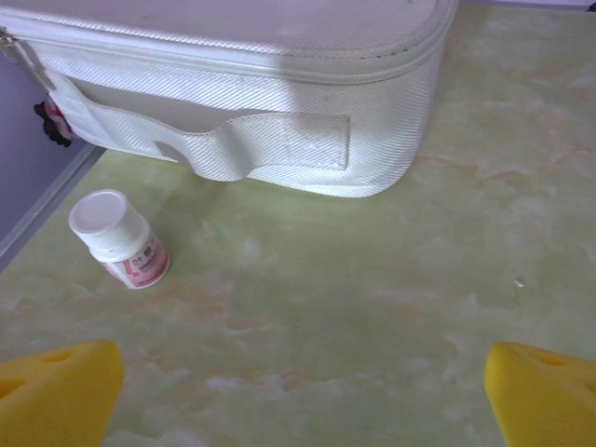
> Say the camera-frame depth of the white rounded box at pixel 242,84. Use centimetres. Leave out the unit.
16.1
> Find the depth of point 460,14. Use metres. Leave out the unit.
0.336
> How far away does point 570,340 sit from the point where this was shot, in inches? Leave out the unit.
6.4
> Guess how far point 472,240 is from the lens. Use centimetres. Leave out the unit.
19.5
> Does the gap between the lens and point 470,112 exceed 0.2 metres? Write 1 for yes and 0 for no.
1
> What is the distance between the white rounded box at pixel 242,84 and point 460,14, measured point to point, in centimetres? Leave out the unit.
28.0
